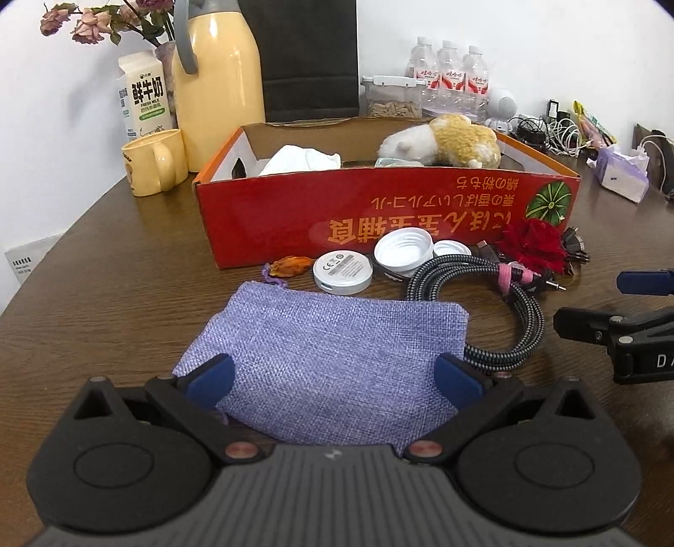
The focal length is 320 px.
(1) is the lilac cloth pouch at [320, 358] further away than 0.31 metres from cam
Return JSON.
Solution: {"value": false}
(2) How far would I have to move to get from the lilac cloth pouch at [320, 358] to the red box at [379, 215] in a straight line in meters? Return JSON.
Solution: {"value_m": 0.112}
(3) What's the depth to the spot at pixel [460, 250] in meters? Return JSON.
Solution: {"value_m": 0.227}
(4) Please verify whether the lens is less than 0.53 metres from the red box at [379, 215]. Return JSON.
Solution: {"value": true}
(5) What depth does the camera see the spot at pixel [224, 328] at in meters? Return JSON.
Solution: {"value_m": 0.165}
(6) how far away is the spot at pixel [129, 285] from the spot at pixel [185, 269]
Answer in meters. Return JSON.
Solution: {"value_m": 0.053}
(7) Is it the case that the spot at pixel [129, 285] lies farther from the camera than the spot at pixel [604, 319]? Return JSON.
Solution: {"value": true}
